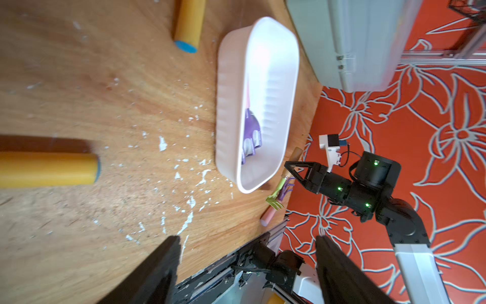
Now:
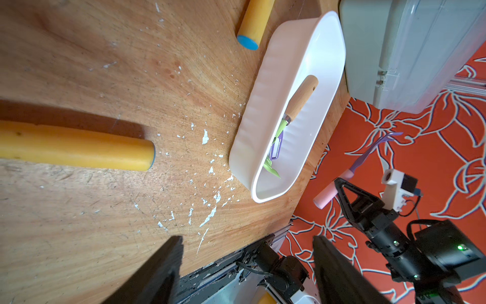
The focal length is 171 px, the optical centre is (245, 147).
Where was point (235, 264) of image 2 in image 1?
[230, 268]
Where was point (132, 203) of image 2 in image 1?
[91, 220]
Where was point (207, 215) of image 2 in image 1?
[184, 222]
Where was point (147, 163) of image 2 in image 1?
[92, 176]
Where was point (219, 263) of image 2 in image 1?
[210, 270]
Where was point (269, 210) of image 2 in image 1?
[257, 208]
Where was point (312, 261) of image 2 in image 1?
[313, 253]
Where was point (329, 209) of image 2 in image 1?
[321, 198]
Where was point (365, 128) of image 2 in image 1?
[341, 113]
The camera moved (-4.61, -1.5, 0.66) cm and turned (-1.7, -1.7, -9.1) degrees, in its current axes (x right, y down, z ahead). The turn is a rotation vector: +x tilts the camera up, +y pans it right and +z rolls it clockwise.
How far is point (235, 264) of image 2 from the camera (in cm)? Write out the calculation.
Same point in image 1: (230, 268)
Lens distortion: small, but non-square pixels can throw off triangulation
Depth ≈ 45.8 cm
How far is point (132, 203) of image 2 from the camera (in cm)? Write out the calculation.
Same point in image 1: (91, 220)
Lens distortion: small
Without the rotation = (91, 220) rotated by (1.7, 1.7, 9.1) degrees = (93, 188)
Shift in x = 93 − 132 = -39 px
Pixels from centre = 93 − 245 = -152 px
Depth = (focal length × move right − pixels from centre × move ahead) ÷ shift = (171 × (-4.61) − (-152) × 0.66) ÷ (-39) = (-788.31 − (-100.32)) ÷ (-39) = -687.99 ÷ (-39) = 17.6 cm
